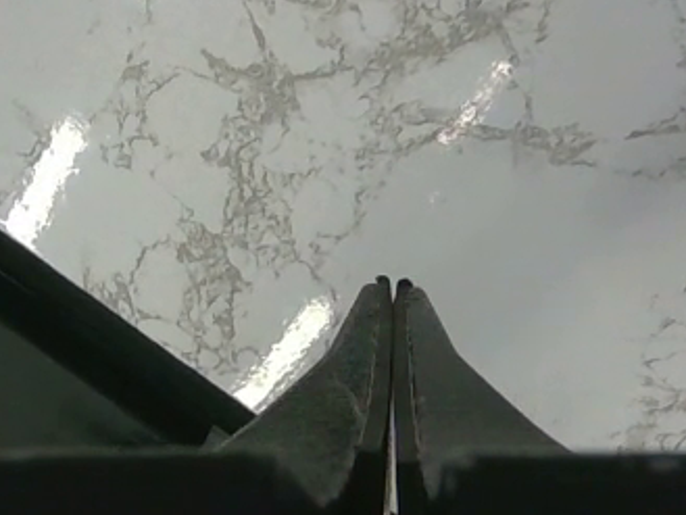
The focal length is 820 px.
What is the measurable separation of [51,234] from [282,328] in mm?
92

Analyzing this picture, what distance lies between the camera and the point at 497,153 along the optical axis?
238 mm

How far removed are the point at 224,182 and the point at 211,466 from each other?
0.791ft

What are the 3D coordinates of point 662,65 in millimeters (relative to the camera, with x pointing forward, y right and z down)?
(211, 86, -52)

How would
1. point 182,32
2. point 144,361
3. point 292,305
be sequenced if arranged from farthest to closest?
point 144,361, point 292,305, point 182,32

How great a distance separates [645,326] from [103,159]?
7.36 inches

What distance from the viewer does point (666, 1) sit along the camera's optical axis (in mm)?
203

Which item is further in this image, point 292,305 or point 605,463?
point 292,305

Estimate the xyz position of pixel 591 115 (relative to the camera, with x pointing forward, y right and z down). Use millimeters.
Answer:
(224, 70, -40)

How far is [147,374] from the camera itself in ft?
1.09

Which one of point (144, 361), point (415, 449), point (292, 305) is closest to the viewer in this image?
point (415, 449)

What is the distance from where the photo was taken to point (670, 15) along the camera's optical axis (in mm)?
204

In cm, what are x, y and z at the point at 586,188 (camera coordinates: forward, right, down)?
(23.5, 7.2, -2.0)

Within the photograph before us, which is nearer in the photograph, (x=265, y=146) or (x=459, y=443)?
(x=459, y=443)

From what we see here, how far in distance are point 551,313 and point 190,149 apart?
0.422 feet

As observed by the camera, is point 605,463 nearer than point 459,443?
Yes

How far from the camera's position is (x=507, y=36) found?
220 millimetres

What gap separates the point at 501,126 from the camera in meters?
0.23

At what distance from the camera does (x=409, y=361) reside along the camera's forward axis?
10.6cm

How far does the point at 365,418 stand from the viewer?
0.09 meters

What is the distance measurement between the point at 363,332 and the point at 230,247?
17.1 centimetres

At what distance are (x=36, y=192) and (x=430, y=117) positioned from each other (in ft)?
0.49

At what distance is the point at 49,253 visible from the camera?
310 mm
